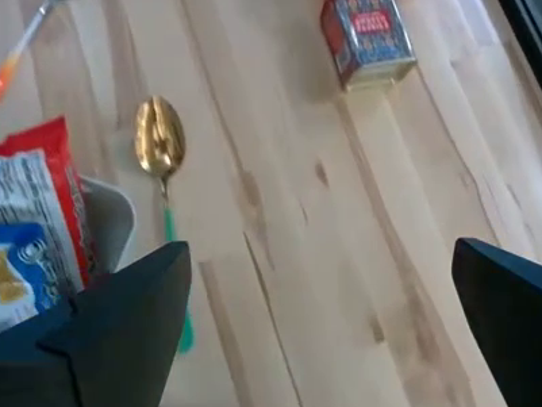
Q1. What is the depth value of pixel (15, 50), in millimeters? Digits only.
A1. 379

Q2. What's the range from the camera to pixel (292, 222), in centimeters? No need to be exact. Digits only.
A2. 39

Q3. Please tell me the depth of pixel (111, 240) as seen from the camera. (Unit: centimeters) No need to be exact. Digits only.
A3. 34

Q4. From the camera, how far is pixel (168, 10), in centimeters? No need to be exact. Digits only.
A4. 41

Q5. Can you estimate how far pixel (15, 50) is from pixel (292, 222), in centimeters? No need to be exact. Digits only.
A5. 28

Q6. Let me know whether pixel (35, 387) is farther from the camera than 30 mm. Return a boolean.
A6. true

